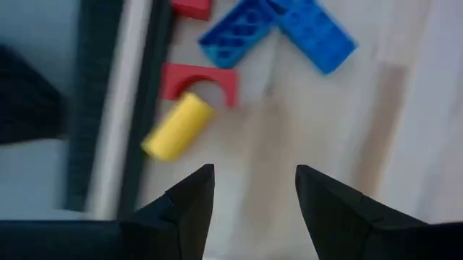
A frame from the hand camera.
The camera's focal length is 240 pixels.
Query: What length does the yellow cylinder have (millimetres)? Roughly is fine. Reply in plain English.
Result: Taking its longest dimension, the yellow cylinder measures about 61 mm.
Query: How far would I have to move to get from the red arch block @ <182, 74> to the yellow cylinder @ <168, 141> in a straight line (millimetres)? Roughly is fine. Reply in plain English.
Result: The estimated distance from the yellow cylinder @ <168, 141> to the red arch block @ <182, 74> is 56 mm.
